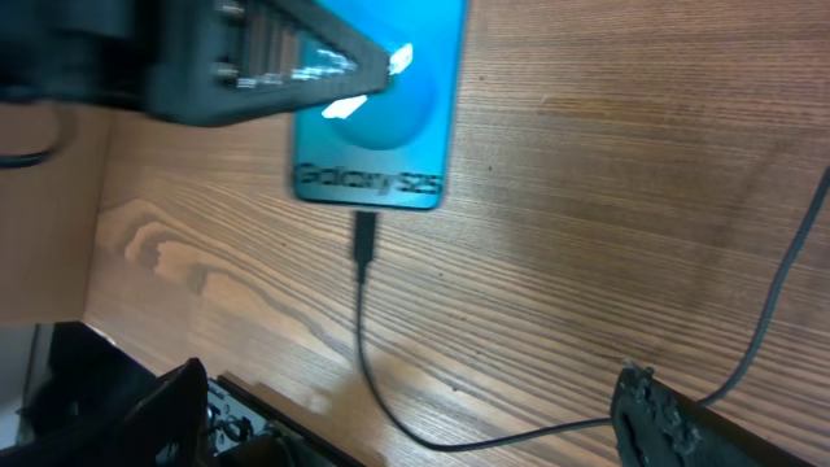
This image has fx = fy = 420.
Tell me how to nudge the arm so it's aiming right at the phone. Give it in cm. Just the number. Positive means right and down.
-1.7, -3.2
if the hand moves 7.7 cm straight ahead, does it still fall short of the phone
yes
